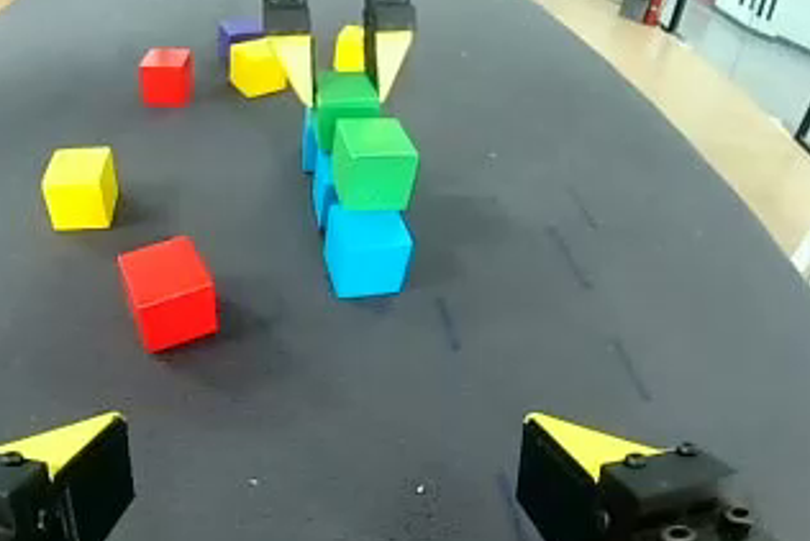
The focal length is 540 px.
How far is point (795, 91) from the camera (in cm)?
262.2
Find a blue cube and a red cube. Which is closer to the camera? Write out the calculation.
Blue cube: pixel (365, 249), depth ≈ 22.3 cm
Red cube: pixel (165, 275), depth ≈ 19.7 cm
Compare the depths: 19.7 < 22.3
Closer: red cube
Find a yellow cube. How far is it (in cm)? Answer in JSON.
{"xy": [80, 180], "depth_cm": 23.3}
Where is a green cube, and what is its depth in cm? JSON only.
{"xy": [375, 160], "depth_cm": 21.9}
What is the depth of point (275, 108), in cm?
35.8
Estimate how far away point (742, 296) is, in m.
0.268
